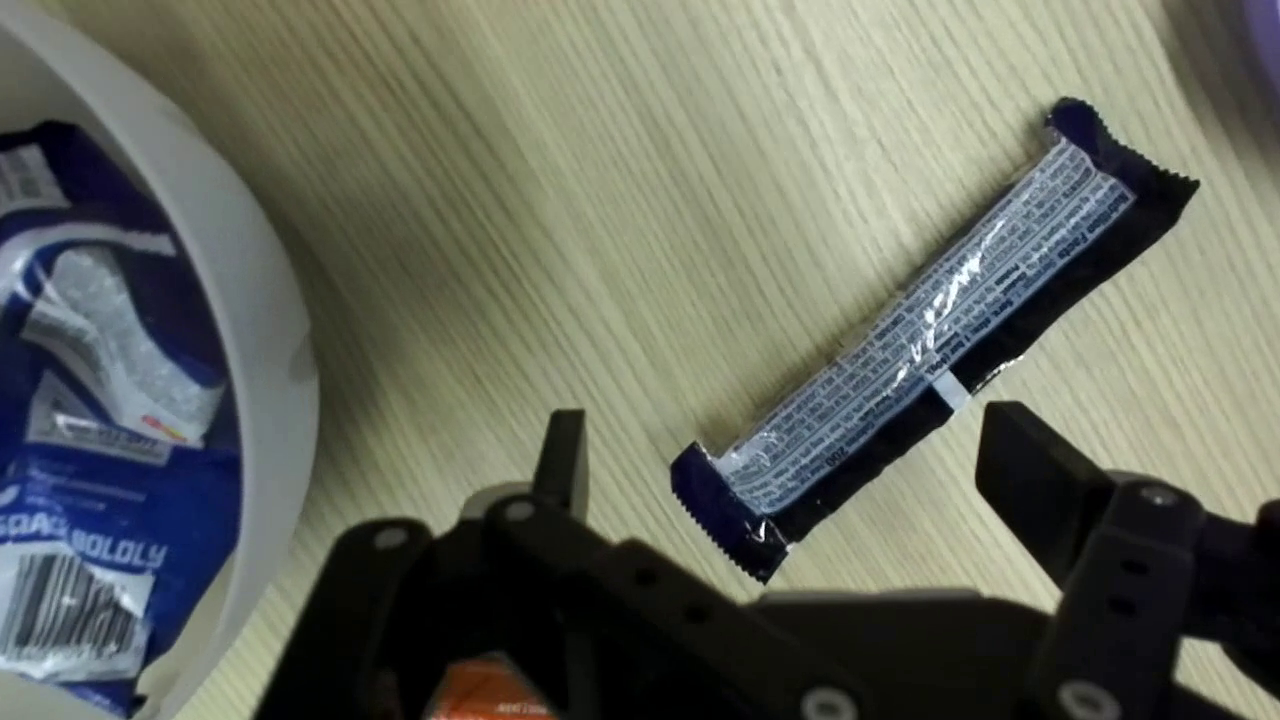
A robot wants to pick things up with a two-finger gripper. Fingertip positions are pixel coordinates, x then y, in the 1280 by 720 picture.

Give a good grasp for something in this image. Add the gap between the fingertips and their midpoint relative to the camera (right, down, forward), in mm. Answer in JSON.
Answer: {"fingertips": [[848, 276], [985, 416]], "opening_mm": 59, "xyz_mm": [80, -1, 215]}

